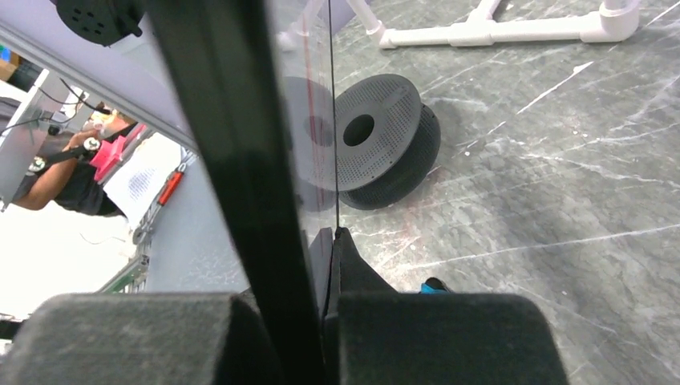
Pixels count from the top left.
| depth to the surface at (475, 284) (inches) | 15.0 |
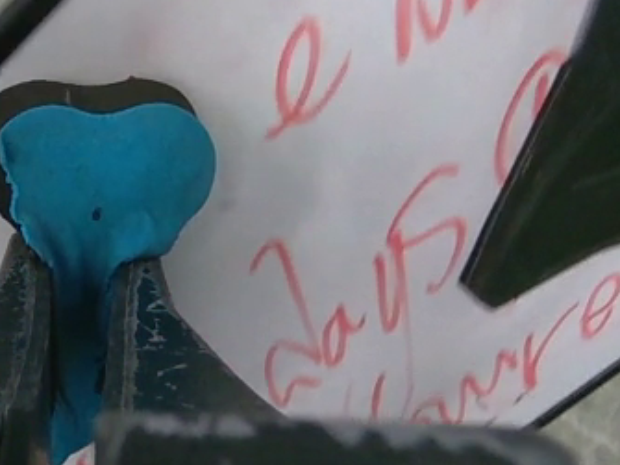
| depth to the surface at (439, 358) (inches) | 8.8 |
